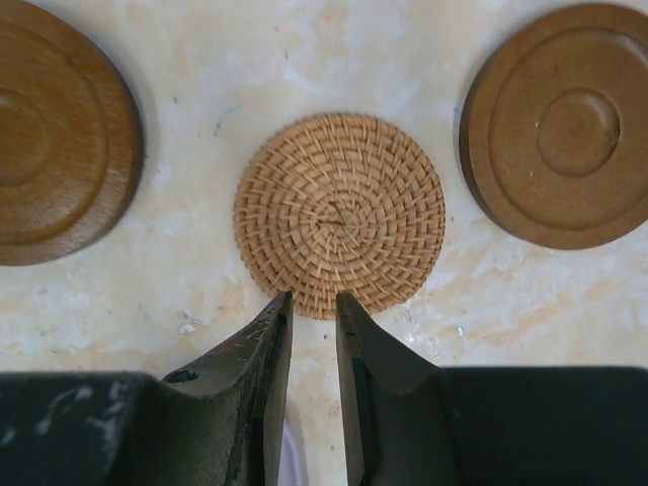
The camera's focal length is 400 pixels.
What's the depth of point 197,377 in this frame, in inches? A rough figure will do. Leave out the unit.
3
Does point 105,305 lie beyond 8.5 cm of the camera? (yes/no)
Yes.
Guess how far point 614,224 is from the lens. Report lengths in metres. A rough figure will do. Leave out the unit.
0.19
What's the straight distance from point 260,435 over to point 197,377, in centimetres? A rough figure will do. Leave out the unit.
2
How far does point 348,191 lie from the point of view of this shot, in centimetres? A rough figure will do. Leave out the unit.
18
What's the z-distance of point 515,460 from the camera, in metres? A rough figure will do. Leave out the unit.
0.03
